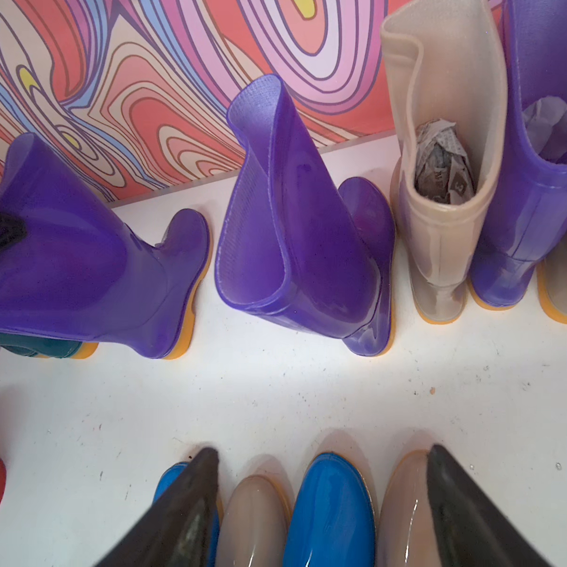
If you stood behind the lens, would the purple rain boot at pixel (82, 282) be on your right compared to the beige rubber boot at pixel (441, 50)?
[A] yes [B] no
[B] no
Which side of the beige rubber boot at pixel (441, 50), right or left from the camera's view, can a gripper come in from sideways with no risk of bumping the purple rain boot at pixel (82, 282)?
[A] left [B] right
[B] right
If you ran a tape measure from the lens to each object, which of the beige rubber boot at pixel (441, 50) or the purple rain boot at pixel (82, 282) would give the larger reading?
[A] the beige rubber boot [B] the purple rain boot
[B] the purple rain boot
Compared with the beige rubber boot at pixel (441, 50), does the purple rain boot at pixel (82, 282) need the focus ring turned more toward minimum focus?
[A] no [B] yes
[A] no
